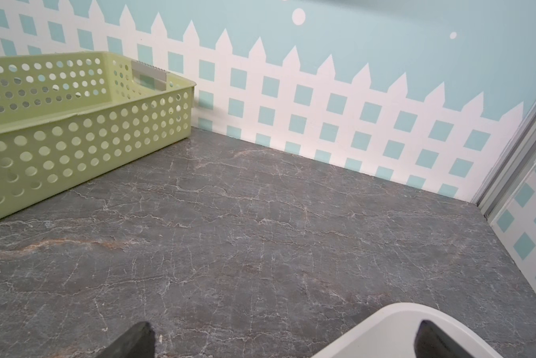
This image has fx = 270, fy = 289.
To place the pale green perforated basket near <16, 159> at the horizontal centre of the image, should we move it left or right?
Right
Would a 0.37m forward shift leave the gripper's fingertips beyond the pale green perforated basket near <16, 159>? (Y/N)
Y
